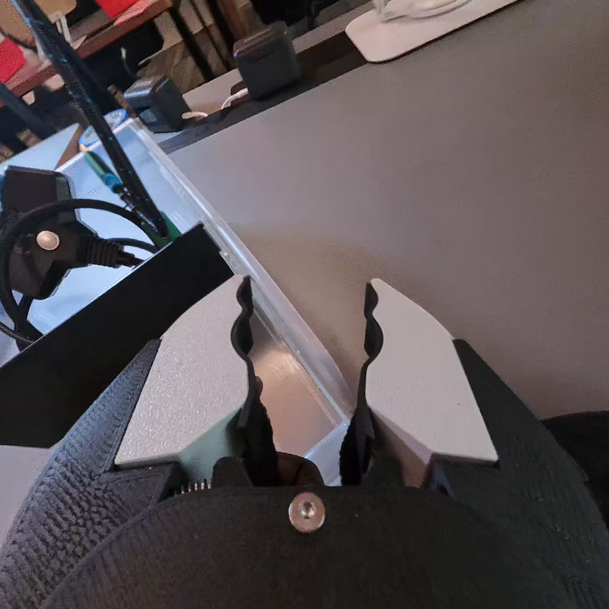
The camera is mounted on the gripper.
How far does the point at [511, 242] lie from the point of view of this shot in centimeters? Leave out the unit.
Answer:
19.4
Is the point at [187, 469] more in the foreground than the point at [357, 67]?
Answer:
Yes.
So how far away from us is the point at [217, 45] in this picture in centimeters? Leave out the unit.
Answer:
234.0
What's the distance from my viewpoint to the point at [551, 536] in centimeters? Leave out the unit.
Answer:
4.9
